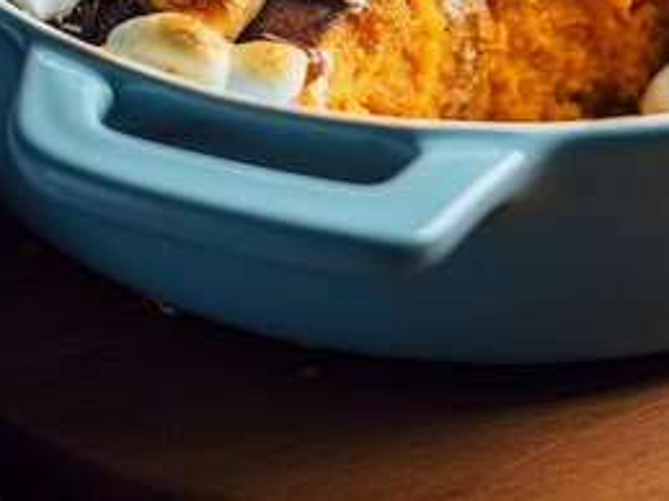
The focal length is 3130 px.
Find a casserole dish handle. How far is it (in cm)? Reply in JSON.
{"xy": [249, 192], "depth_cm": 54.9}
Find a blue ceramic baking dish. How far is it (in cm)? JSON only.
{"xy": [517, 189], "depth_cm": 56.1}
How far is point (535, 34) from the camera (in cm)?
66.5
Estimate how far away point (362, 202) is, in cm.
54.6
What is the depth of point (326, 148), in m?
0.57
